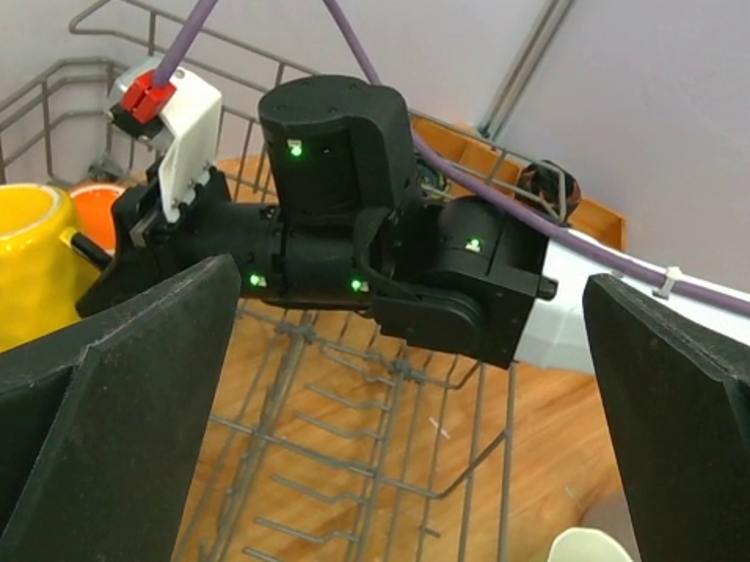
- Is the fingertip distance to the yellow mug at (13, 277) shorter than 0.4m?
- yes
